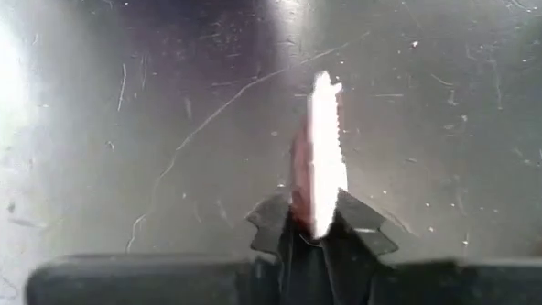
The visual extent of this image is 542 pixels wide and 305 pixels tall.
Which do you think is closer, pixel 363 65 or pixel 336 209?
pixel 336 209

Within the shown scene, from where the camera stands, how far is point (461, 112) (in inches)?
4.61

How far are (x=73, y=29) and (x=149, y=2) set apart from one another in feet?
0.126

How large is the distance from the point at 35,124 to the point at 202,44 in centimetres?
7.9

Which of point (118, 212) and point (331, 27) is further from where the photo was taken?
point (331, 27)

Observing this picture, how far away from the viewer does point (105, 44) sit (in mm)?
139

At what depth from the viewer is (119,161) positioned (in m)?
0.118

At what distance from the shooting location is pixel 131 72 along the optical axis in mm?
132

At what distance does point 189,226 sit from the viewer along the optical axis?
108mm

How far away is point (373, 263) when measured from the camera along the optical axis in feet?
0.206

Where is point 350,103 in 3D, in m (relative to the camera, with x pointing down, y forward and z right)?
(-0.020, 0.121, 0.033)

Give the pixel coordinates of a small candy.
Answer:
(319, 162)

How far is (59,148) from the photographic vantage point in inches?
4.79

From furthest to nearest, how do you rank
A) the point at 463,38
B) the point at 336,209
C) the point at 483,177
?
the point at 463,38, the point at 483,177, the point at 336,209

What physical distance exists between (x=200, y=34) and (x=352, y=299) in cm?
12.4

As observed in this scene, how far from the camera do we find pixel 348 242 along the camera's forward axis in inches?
3.00

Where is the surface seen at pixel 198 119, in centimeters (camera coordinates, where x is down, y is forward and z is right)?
(-1.4, 12.3, -3.0)

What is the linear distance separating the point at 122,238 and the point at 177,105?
0.182 ft
